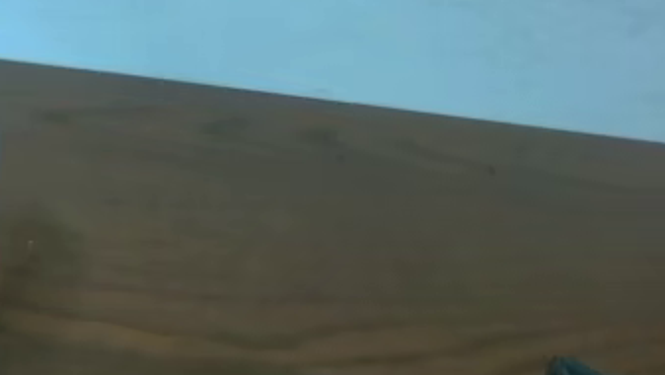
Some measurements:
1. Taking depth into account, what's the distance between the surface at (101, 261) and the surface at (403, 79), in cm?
35.5cm
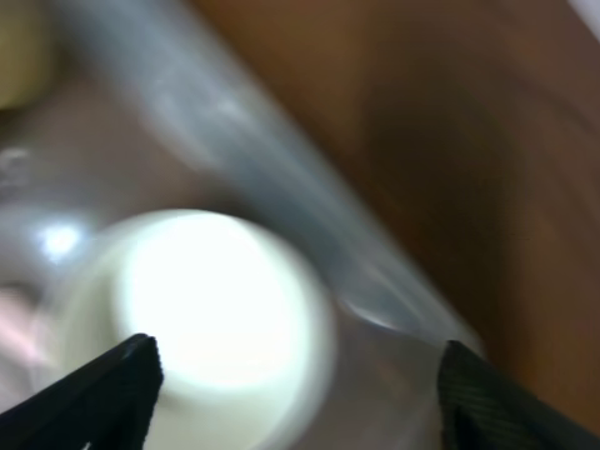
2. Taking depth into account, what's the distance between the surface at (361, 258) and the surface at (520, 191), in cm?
14.6cm
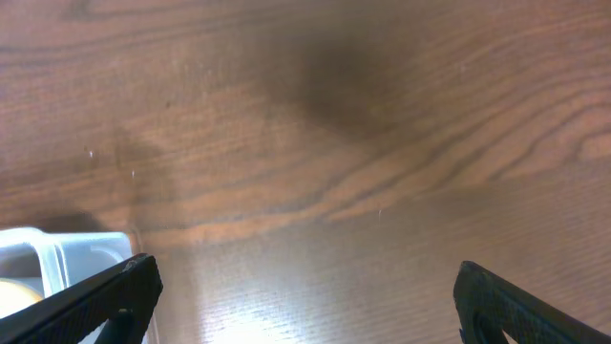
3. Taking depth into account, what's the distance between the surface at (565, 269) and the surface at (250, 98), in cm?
30.2cm
